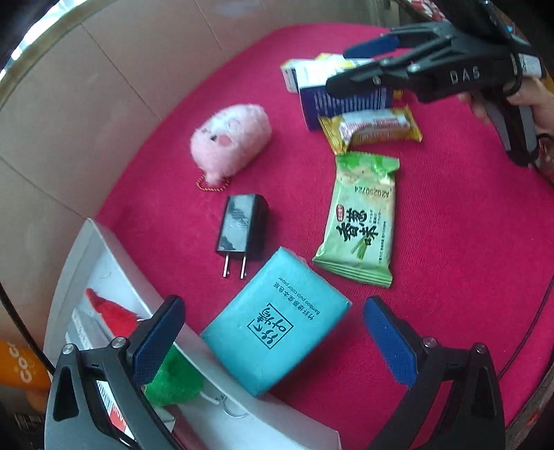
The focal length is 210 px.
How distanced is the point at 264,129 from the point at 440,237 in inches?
6.21

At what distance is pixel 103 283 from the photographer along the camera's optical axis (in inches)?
7.05

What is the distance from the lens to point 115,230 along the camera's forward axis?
209 millimetres

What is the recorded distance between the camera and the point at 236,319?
107 millimetres

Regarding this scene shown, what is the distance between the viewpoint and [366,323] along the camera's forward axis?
0.334 feet

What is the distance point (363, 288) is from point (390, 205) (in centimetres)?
5.6

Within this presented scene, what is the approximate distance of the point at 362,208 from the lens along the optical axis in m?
0.13

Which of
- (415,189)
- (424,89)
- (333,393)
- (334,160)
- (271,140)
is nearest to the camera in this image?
(424,89)

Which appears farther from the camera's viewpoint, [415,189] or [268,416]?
[415,189]

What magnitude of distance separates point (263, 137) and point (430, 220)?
0.472 ft

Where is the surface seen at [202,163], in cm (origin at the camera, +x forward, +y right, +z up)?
(16.1, -5.9, 5.8)

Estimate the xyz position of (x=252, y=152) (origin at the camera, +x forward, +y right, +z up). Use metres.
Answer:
(0.163, -0.018, 0.067)

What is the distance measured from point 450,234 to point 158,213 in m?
0.26

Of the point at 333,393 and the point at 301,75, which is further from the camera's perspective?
the point at 301,75

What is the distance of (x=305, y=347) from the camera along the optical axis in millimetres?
94

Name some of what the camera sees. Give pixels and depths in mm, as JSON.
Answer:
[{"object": "green plush", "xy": [173, 377], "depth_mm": 87}, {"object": "black charger", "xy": [242, 225], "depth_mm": 136}, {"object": "red plush", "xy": [111, 313], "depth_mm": 124}, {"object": "teal tissue pack", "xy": [274, 325], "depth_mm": 101}, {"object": "pink plush", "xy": [230, 136], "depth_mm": 149}, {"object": "green snack packet", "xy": [362, 218], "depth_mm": 125}]

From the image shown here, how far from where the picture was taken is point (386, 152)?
15.0 cm

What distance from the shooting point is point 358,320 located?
0.375ft
